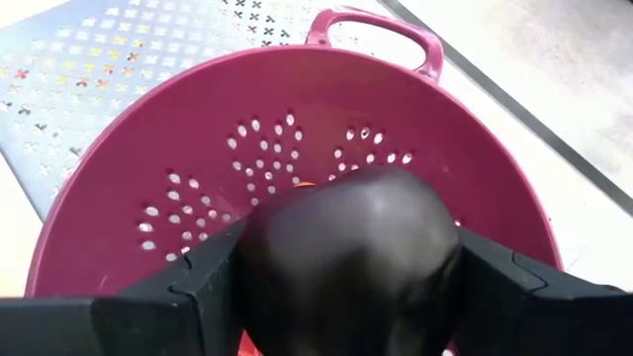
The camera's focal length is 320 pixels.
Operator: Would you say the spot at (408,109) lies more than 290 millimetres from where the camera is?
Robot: No
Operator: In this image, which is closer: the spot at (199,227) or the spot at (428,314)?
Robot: The spot at (428,314)
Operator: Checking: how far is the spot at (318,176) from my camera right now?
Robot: 145 millimetres
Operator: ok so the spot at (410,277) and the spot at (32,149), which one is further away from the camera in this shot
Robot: The spot at (32,149)
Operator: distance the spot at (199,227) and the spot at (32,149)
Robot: 112 millimetres
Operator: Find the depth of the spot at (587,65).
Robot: 1565 millimetres
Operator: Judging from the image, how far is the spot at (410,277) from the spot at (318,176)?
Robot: 85 millimetres
